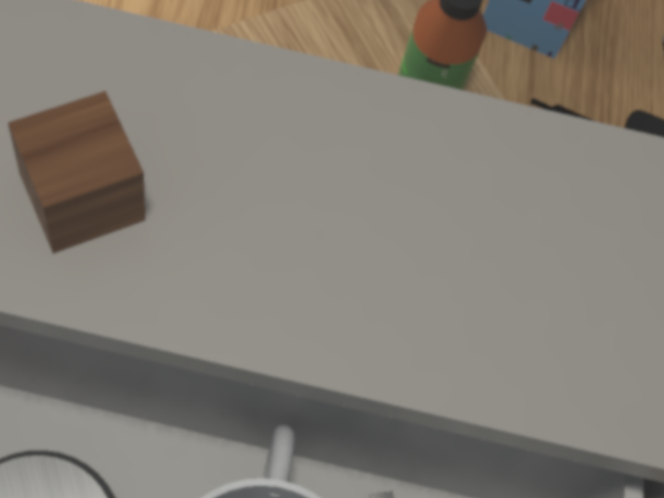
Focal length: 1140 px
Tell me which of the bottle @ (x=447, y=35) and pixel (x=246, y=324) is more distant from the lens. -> bottle @ (x=447, y=35)
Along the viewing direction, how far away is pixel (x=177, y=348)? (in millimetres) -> 457
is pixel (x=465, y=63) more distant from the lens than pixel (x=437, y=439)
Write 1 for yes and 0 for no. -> 1
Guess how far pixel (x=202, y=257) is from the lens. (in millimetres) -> 476
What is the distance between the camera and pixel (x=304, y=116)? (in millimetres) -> 513
